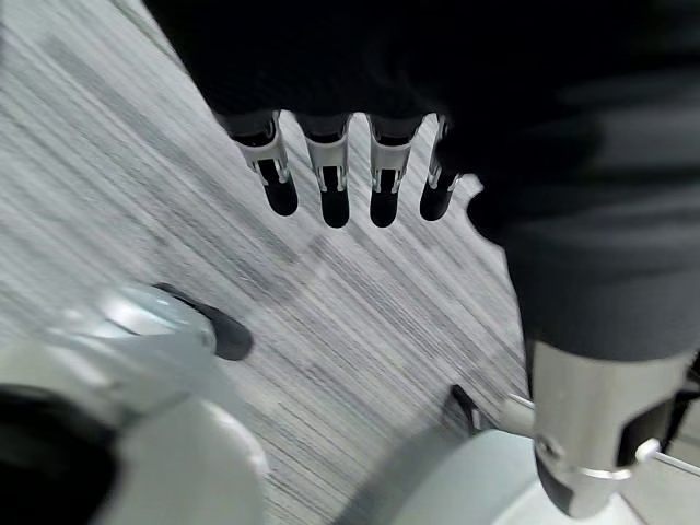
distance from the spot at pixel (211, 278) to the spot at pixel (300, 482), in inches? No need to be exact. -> 15 inches.
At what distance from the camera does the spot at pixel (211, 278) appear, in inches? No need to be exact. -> 22 inches.
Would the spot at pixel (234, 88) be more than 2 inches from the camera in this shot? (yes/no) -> Yes.
